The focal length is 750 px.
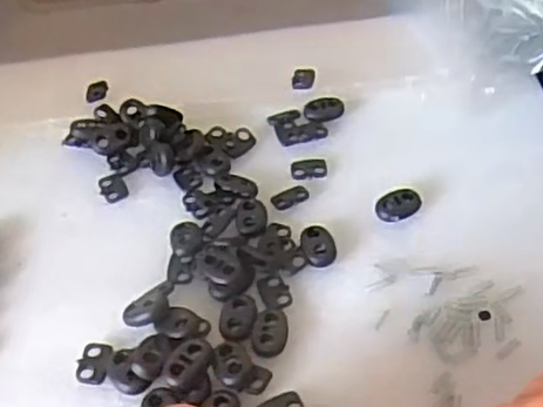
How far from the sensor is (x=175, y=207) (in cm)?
36.7

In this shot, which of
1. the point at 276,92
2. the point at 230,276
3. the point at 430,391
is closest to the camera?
the point at 430,391

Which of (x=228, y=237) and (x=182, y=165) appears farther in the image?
(x=182, y=165)

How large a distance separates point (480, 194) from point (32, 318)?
0.210 meters

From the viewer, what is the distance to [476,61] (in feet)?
1.297

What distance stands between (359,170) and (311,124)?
0.137 feet

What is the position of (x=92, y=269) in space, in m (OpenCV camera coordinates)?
(-0.081, 0.030, 0.346)

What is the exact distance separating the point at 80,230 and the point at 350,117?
0.147 metres

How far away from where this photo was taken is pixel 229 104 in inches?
16.17

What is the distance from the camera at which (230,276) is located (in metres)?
0.321

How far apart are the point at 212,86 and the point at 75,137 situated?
0.080 meters

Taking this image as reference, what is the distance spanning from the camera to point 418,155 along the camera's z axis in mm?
371

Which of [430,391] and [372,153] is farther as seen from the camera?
[372,153]

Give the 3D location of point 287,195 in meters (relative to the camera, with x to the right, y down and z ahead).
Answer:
(0.008, -0.004, 0.364)

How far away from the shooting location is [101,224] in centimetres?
36.5

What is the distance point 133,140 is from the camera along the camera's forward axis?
0.394 meters

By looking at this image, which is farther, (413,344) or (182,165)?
(182,165)

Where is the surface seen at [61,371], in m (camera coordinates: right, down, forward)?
(-0.085, 0.068, 0.311)

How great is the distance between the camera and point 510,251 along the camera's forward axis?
326 millimetres

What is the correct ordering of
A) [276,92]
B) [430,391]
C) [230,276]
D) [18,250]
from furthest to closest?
[276,92]
[18,250]
[230,276]
[430,391]

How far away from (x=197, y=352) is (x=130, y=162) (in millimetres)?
130

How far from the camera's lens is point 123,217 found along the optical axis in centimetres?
36.6

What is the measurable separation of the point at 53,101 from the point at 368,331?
0.769ft
